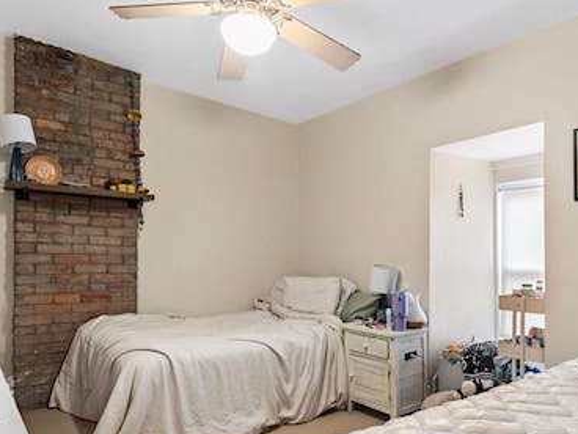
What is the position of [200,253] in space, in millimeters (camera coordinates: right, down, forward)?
(-832, 362, 4004)

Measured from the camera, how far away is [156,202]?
3.80 meters

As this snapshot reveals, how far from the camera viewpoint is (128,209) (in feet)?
11.9

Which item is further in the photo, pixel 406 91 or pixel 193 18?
pixel 406 91

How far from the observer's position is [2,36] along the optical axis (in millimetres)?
3211

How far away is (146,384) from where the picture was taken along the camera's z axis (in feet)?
7.40

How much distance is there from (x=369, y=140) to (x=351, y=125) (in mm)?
312

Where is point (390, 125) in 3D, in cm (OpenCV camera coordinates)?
(86, -76, 365)

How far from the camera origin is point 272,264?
176 inches

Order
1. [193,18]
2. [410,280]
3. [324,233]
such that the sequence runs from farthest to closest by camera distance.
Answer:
[324,233] > [410,280] > [193,18]

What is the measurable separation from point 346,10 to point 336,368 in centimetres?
240

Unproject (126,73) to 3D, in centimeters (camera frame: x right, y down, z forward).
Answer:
(-134, -117, 369)

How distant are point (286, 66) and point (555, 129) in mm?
1903

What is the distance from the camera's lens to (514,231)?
3460 millimetres

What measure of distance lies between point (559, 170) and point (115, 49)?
3.12 metres

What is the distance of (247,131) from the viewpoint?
4.42m

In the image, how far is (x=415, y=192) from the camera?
3.39 meters

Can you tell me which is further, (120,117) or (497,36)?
(120,117)

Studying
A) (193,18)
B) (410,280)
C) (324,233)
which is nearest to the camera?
(193,18)

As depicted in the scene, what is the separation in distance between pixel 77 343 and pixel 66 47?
2203 millimetres

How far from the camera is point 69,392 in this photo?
3015mm

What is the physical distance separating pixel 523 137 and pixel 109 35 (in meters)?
2.92
